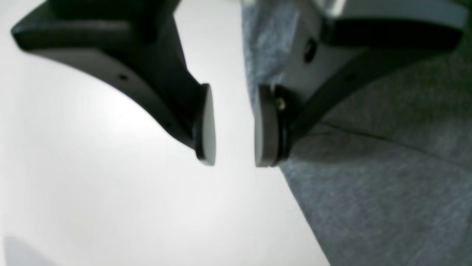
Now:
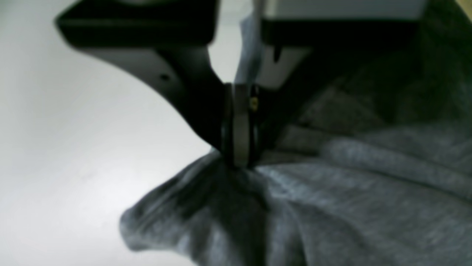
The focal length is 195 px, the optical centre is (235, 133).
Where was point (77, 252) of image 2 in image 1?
out of view
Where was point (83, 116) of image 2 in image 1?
out of view
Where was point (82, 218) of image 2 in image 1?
out of view
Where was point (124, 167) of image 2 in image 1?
out of view
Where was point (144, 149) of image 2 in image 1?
out of view
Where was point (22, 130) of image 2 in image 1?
out of view
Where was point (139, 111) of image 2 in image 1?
out of view
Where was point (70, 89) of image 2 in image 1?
out of view
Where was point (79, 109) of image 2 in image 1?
out of view
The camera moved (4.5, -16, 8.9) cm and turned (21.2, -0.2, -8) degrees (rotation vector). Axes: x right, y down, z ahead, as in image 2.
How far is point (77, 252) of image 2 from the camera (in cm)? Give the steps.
In image 1: out of view, so can't triangulate
Estimated depth ≈ 13.6 cm
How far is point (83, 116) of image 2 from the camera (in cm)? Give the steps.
In image 1: out of view, so can't triangulate
Estimated depth ≈ 17.1 cm
